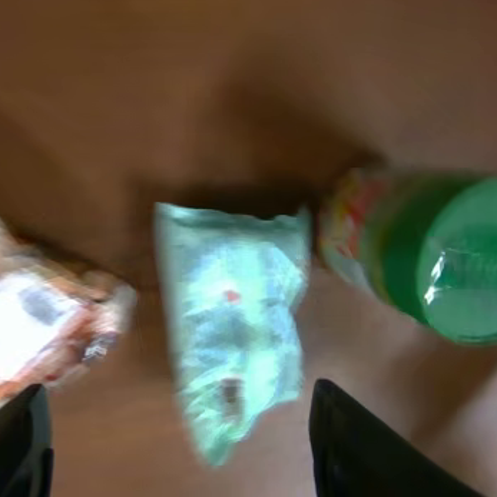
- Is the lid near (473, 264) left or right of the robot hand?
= right
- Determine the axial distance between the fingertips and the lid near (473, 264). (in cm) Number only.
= 8.3
